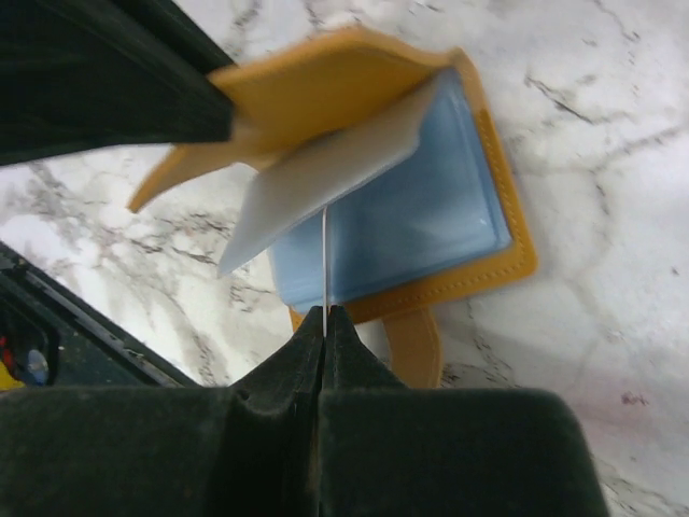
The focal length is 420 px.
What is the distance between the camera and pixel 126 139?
104 millimetres

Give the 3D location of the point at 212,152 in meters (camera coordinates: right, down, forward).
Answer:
(-0.042, -0.034, 0.131)

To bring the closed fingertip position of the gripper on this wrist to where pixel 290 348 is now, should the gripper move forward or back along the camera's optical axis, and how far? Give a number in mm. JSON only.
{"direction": "back", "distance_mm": 47}

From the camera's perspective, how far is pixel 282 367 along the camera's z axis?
90mm

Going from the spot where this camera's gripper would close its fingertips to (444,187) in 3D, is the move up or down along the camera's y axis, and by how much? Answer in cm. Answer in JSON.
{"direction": "up", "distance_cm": 4.4}

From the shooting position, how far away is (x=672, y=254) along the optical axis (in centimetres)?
12.7

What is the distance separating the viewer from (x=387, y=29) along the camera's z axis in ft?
0.529

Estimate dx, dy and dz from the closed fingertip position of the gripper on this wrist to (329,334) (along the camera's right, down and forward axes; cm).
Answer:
(0.1, 0.0, -3.6)

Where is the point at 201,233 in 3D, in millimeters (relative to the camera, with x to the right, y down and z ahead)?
(-80, -15, 233)

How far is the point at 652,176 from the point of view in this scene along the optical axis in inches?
4.97

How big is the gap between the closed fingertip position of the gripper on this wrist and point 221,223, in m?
0.104

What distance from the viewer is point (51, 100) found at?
0.304 feet

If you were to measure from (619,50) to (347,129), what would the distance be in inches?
3.38

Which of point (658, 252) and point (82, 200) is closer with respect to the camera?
point (658, 252)

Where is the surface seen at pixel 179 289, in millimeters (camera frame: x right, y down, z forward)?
(-100, 17, 251)

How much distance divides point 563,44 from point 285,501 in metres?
0.148

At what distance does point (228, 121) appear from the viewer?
111 millimetres

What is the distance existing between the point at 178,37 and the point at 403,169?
0.080 meters

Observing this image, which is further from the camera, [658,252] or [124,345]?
[124,345]

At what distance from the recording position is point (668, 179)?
12.4 centimetres

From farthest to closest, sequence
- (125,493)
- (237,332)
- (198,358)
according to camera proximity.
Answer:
(198,358)
(237,332)
(125,493)

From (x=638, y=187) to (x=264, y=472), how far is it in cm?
13.5

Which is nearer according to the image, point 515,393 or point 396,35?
point 515,393

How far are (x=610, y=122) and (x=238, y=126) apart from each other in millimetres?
113

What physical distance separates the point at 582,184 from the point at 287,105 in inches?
3.80

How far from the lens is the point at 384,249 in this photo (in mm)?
151

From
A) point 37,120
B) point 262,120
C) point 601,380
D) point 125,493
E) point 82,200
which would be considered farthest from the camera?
point 82,200
